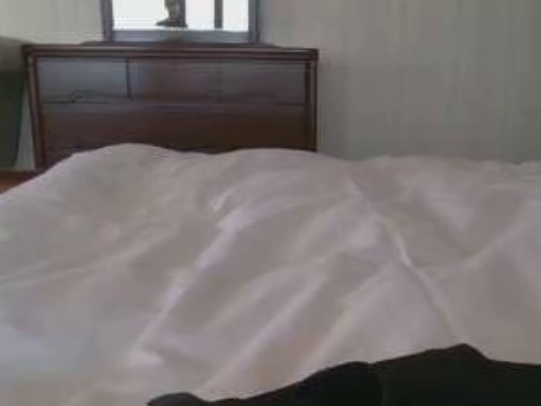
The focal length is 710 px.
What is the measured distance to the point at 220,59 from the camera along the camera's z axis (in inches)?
114.41

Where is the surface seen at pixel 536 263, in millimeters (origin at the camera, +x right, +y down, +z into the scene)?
(246, 56, 632)

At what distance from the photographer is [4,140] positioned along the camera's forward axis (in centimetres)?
311.6

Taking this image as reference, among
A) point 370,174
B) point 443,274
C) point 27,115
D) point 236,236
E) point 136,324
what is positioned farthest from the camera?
point 27,115

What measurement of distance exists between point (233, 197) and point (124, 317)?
482 millimetres

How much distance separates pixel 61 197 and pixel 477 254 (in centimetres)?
56.8

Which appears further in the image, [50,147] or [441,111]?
[441,111]

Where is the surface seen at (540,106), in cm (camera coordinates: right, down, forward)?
(133.3, -47.6, 345.0)

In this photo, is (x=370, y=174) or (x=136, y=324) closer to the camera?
(x=136, y=324)

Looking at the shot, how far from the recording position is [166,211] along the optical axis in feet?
3.029

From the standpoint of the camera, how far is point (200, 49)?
2.908 m

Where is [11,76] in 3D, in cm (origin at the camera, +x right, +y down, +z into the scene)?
(-100.3, -48.6, 290.6)

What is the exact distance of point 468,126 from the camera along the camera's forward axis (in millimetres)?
3463

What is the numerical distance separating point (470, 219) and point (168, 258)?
38.1 cm

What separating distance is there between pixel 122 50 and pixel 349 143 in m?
1.157

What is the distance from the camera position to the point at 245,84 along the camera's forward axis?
2.928m

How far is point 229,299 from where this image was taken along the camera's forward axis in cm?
54.2

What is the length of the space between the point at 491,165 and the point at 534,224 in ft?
1.975

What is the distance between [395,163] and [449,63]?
2253 millimetres

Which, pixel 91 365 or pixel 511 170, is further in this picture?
pixel 511 170

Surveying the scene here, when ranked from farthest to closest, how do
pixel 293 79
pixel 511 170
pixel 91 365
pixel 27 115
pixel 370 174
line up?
1. pixel 27 115
2. pixel 293 79
3. pixel 511 170
4. pixel 370 174
5. pixel 91 365

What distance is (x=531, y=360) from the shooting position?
41.7 cm

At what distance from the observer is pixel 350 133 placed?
3457 mm
